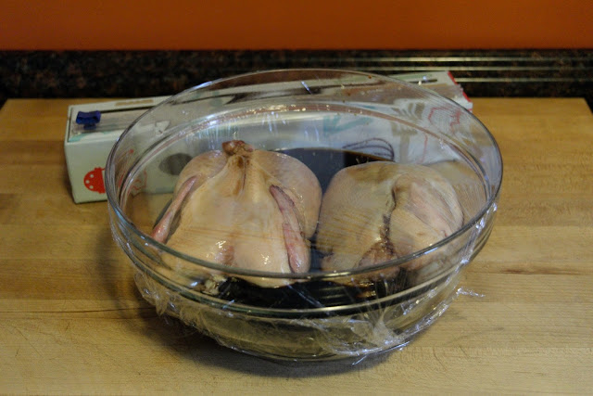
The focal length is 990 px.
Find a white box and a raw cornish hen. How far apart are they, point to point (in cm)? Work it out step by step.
White box: at (128, 110), depth ≈ 88.1 cm
Raw cornish hen: at (243, 210), depth ≈ 67.1 cm
Difference across the image ≈ 14.2 cm
Depth difference = 88.1 − 67.1 = 21.0 cm
Distance = √(difference across the image² + depth difference²) = √(14.2² + 21.0²) = 25.4 cm
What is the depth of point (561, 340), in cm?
70.8
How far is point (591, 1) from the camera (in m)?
0.968
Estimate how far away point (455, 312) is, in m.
0.735
